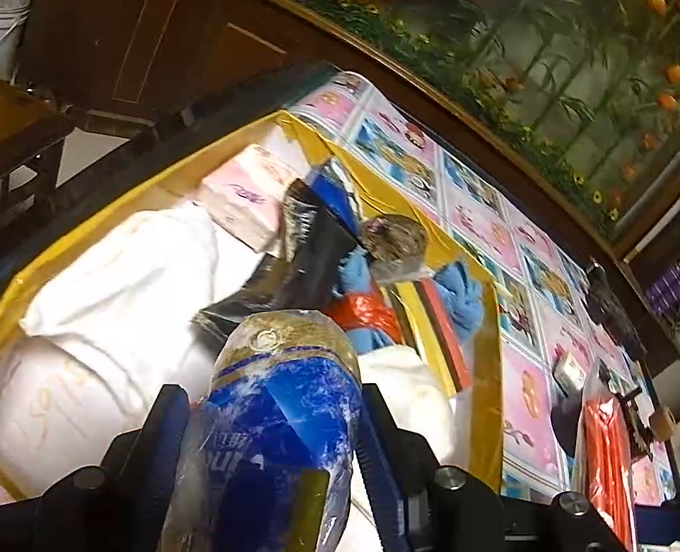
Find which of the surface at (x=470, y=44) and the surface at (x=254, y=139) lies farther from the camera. the surface at (x=470, y=44)
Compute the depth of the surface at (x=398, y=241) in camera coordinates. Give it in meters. 0.29 m
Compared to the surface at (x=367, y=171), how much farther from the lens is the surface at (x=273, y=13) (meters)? 0.86 m
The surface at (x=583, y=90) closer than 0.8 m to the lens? no
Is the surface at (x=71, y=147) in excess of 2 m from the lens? no
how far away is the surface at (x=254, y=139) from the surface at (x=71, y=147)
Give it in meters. 1.31 m
